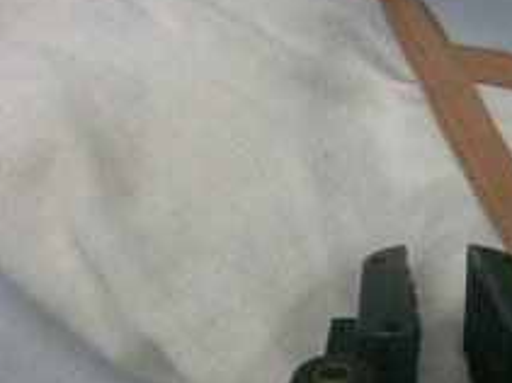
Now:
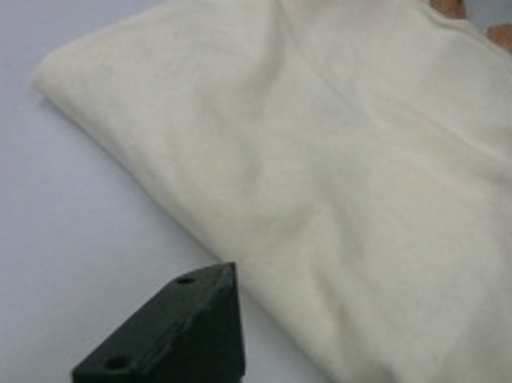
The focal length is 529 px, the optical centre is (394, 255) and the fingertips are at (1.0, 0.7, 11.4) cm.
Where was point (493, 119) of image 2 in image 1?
[307, 4]
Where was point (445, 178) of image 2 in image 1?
[246, 86]
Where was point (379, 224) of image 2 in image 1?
[159, 154]
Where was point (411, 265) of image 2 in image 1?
[197, 205]
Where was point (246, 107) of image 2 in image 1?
out of view
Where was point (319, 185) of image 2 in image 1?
[70, 110]
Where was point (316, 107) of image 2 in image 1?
[80, 7]
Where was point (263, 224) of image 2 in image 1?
out of view
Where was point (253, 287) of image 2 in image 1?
out of view
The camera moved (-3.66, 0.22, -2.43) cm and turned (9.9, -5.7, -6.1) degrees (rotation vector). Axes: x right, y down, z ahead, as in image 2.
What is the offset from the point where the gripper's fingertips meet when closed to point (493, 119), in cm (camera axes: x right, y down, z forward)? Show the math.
Same point in image 1: (307, 4)
Lens distortion: small
With the camera's turn undone = (307, 4) rotated by (-9.9, 5.7, 6.1) degrees = (385, 106)
Shift in x = 385 - 493 = -108 px
Pixels from centre = 385 - 394 = -9 px
Depth = (focal length × move right - pixels from centre × move ahead) / shift = (529 × (-3.66) - (-9) × (-2.43)) / (-108) = (-1936.14 - 21.87) / (-108) = -1958.01 / (-108) = 18.1 cm
Right of the camera = (x - centre x) × depth / focal length = (493 - 394) × 18.1 / 529 = 3.4 cm
Down from the camera = (y - centre y) × depth / focal length = (119 - 255) × 18.1 / 529 = -4.7 cm
Offset = (right, down, depth) - fingertips = (3.4, -4.7, 18.1) - (1.0, 0.7, 11.4) = (2.4, -5.4, 6.7) cm
Between the fingers? no
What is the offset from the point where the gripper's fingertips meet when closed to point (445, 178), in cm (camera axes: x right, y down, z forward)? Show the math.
Same point in image 1: (246, 86)
Lens distortion: small
With the camera's turn undone = (246, 86) rotated by (-9.9, 5.7, 6.1) degrees = (319, 174)
Shift in x = 319 - 445 = -126 px
Pixels from centre = 319 - 394 = -75 px
Depth = (focal length × move right - pixels from centre × move ahead) / shift = (529 × (-3.66) - (-75) × (-2.43)) / (-126) = (-1936.14 - 182.25) / (-126) = -2118.39 / (-126) = 16.8 cm
Right of the camera = (x - centre x) × depth / focal length = (445 - 394) × 16.8 / 529 = 1.6 cm
Down from the camera = (y - centre y) × depth / focal length = (178 - 255) × 16.8 / 529 = -2.4 cm
Offset = (right, down, depth) - fingertips = (1.6, -2.4, 16.8) - (1.0, 0.7, 11.4) = (0.6, -3.1, 5.4) cm
Between the fingers? no
